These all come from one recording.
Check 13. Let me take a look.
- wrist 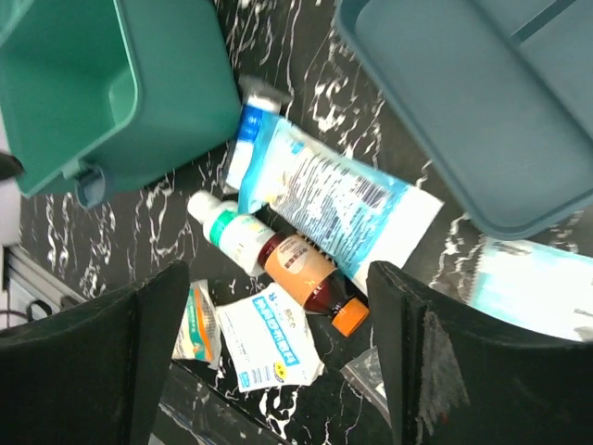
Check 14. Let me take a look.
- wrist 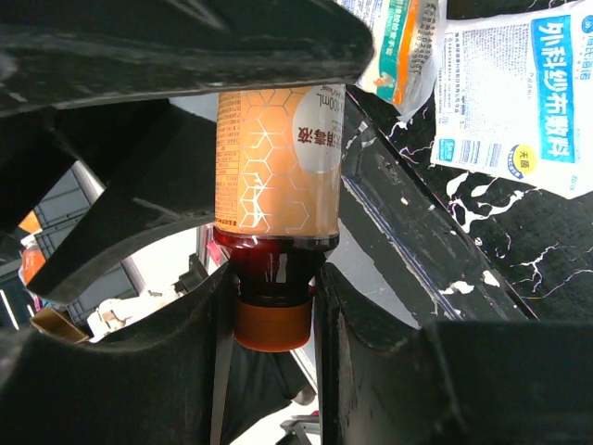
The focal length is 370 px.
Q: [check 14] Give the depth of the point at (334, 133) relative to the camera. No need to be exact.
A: 12 cm
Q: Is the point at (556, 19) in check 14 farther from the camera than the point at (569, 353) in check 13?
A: yes
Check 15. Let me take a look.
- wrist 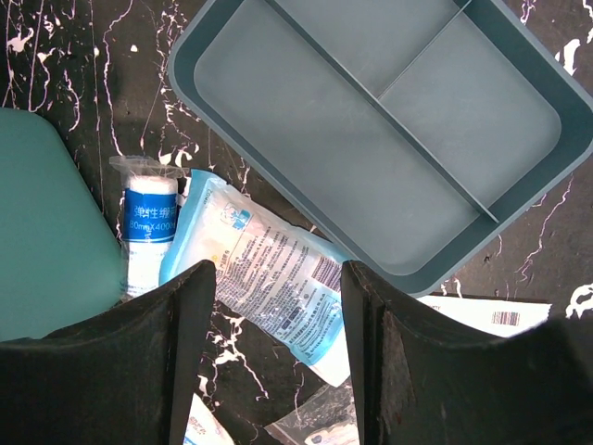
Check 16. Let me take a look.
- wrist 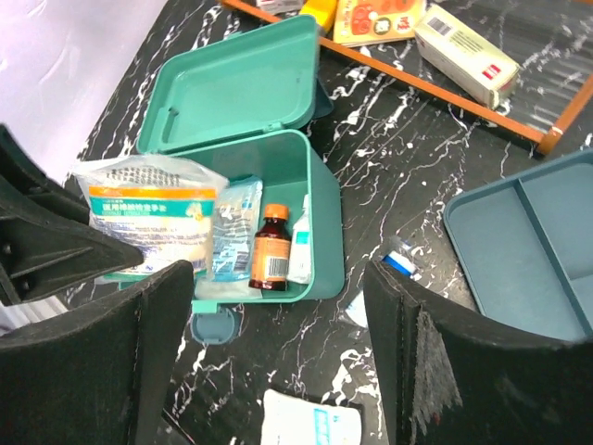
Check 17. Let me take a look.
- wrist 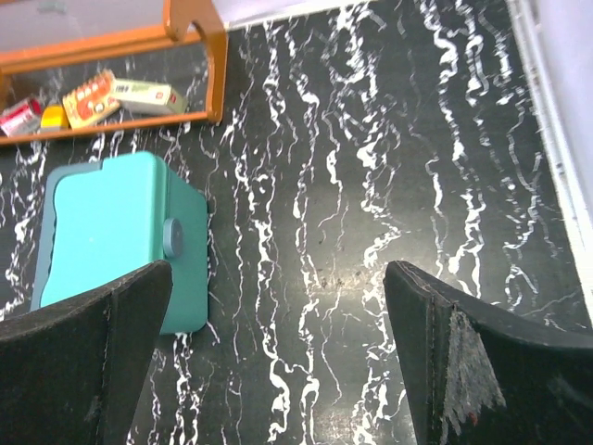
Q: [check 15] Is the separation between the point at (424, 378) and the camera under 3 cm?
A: no
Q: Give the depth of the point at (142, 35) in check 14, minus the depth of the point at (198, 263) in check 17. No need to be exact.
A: -42 cm
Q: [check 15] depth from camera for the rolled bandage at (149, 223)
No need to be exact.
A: 23 cm
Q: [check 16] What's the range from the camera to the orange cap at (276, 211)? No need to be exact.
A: 42 cm
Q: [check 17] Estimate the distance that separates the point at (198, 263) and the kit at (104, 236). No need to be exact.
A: 13 cm
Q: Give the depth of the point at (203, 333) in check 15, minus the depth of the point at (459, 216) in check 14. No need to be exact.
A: -16 cm
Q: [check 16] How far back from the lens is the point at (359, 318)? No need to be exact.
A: 38 cm
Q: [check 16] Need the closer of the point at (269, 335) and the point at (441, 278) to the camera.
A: the point at (441, 278)
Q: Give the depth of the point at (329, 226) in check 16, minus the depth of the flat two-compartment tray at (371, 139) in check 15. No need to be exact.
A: 13 cm
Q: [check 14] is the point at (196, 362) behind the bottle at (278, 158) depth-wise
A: no
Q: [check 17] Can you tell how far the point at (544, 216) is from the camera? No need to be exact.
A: 46 cm
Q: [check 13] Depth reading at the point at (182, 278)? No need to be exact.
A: 14 cm
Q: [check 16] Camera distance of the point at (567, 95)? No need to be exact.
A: 37 cm
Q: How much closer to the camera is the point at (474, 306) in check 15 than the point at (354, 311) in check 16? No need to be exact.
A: 12 cm
